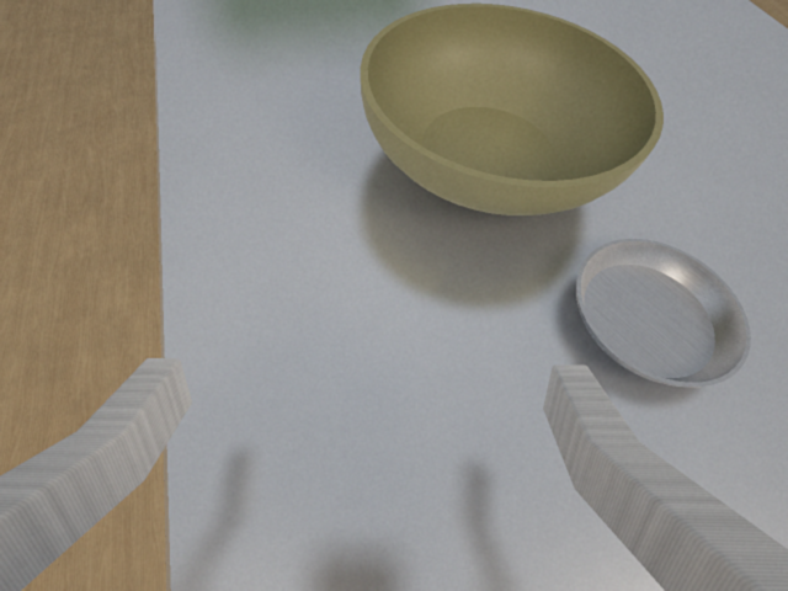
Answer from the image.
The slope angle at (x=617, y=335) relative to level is 0°.
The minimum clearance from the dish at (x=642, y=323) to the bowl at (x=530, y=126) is 22 millimeters.
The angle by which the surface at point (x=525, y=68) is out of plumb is 43°.
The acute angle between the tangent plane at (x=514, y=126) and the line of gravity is 90°.
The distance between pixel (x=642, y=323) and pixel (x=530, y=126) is 136 millimeters.
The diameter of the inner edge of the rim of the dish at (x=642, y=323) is 73 millimeters.
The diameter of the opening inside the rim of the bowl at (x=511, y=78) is 142 millimeters.
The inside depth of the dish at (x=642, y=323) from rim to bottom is 11 millimeters.
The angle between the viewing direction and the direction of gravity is 32°.
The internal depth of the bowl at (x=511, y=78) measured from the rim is 43 millimeters.
